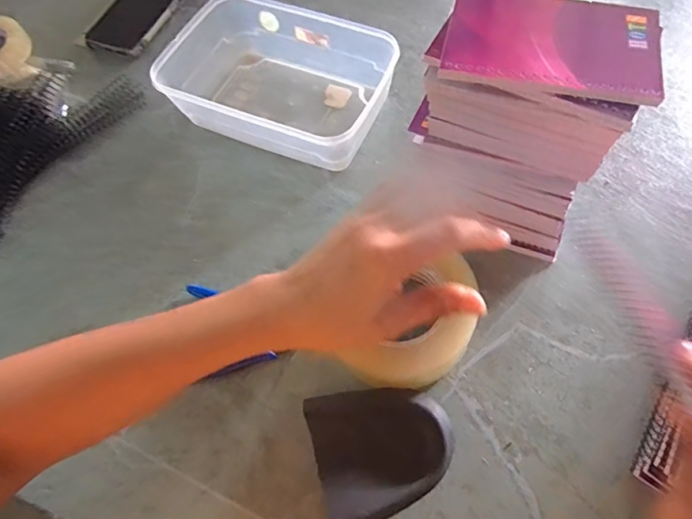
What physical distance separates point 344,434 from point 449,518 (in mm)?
103

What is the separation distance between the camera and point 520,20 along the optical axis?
28.8 cm

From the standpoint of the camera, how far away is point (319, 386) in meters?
0.434

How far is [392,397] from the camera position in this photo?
389 mm

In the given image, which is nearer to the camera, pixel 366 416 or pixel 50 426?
pixel 50 426

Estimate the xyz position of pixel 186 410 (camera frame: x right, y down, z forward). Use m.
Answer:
(-0.132, 0.127, 0.445)

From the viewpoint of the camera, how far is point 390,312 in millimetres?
263

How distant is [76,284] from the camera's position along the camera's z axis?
0.513 m

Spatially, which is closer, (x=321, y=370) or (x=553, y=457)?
(x=553, y=457)

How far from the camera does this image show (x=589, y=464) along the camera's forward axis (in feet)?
1.216

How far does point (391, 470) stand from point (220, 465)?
0.147 metres

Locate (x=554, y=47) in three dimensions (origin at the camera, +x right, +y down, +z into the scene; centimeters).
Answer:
(13.0, -13.2, 27.7)

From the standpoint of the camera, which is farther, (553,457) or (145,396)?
(553,457)

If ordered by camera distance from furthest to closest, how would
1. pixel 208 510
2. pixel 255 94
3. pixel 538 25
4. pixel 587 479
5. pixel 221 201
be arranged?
pixel 255 94 > pixel 221 201 > pixel 208 510 > pixel 587 479 > pixel 538 25

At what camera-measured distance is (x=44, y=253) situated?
53.7cm

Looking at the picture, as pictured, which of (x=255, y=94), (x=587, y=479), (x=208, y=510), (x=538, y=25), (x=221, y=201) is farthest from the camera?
(x=255, y=94)

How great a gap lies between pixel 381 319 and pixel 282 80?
1.405 feet

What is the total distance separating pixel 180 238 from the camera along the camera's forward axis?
516 mm

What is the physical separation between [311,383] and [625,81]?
1.106ft

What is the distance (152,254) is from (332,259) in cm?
31.0

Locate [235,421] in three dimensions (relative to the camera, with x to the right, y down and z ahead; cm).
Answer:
(-9.0, 13.6, 43.7)

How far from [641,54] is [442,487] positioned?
342 mm

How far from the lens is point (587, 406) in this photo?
38.8 centimetres
